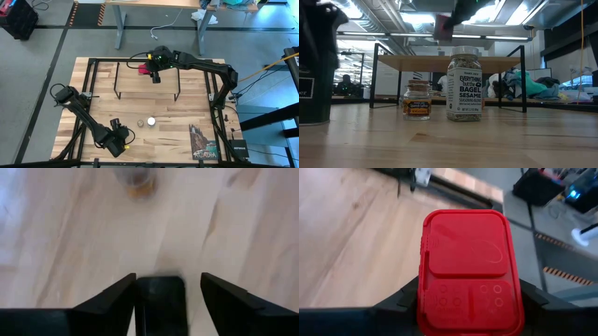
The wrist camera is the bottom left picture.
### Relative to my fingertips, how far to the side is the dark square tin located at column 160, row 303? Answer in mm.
Close to 4 mm to the left.

